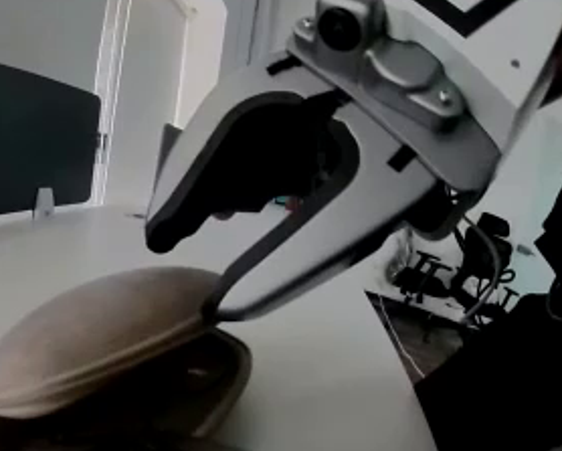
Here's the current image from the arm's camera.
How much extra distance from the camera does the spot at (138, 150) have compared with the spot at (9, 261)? Around 894 mm
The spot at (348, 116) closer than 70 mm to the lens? No
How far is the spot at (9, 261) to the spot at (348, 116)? Around 347 mm
